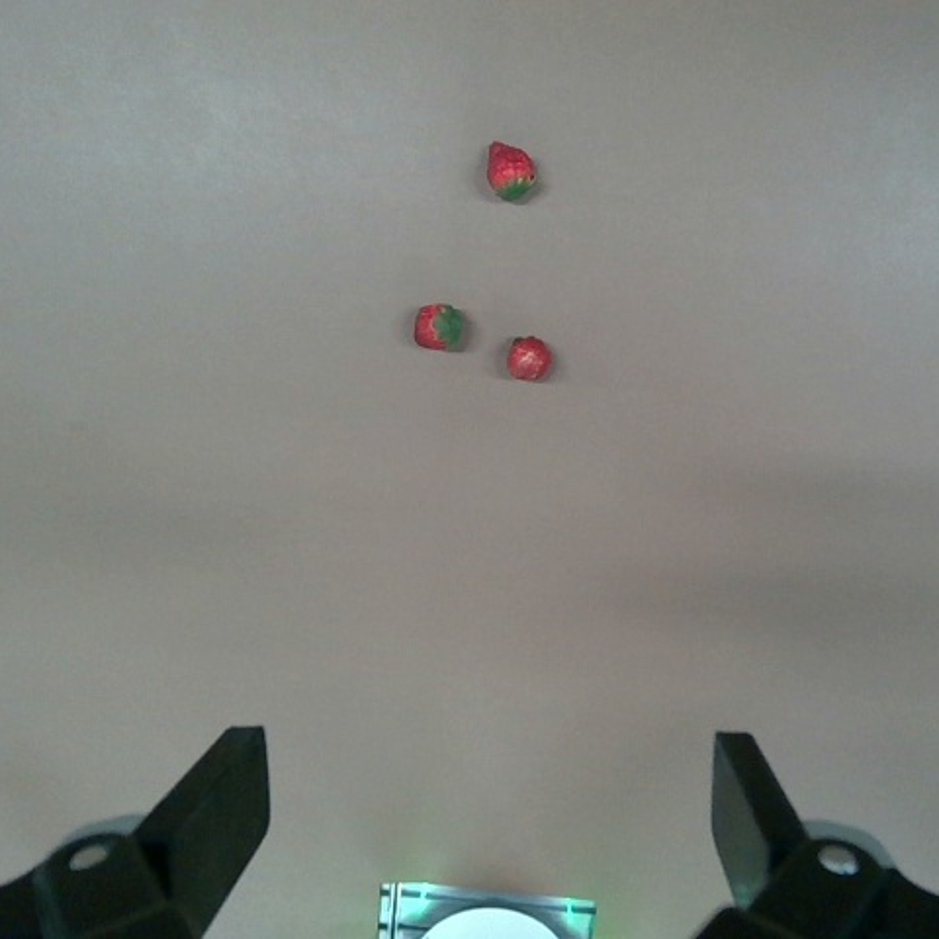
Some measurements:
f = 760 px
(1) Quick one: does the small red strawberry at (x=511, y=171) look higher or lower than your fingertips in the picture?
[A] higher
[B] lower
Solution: A
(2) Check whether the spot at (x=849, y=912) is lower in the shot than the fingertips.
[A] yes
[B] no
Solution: A
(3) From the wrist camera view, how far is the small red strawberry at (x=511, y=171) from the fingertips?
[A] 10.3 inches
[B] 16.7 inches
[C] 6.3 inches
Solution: B
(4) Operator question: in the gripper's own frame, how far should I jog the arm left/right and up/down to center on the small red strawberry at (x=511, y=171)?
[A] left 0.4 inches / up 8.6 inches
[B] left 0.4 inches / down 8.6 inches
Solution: A
